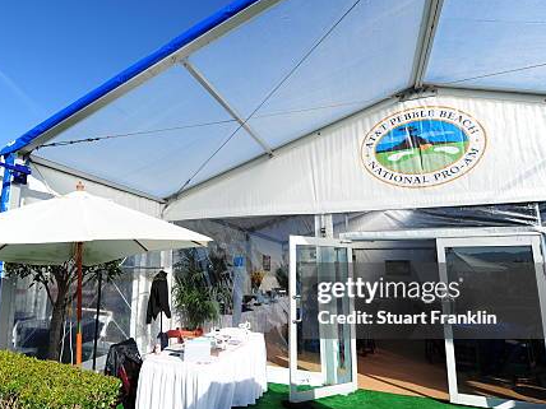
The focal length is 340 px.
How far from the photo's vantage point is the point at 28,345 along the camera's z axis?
3973 mm

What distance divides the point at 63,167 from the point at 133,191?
1.45 meters

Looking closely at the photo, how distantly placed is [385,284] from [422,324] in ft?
3.80

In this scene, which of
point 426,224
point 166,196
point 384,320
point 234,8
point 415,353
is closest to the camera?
point 234,8

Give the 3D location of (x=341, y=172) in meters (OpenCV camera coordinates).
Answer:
(1.02, -0.49, 5.52)

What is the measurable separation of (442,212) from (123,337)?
17.2 feet

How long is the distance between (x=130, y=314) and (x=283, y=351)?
2.63 m

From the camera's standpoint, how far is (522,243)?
15.5 feet

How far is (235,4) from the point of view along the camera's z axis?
2.82 meters

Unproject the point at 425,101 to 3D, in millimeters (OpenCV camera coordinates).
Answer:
(2208, -1517, 5454)

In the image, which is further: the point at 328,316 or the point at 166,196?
the point at 166,196

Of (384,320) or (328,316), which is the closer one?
(328,316)

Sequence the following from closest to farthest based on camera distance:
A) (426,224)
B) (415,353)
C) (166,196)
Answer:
(426,224) → (166,196) → (415,353)

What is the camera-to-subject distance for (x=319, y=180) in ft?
18.3

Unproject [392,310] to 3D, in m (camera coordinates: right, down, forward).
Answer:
(3.11, 2.84, 9.56)

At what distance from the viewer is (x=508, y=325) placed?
17.0 ft

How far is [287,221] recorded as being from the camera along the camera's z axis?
560cm

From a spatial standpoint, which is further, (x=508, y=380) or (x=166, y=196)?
(x=166, y=196)

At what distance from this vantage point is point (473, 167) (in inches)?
198

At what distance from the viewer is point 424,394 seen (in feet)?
16.0

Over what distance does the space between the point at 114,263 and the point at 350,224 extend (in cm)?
345

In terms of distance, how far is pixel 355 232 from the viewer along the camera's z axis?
5.28 meters

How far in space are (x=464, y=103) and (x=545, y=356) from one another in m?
3.39
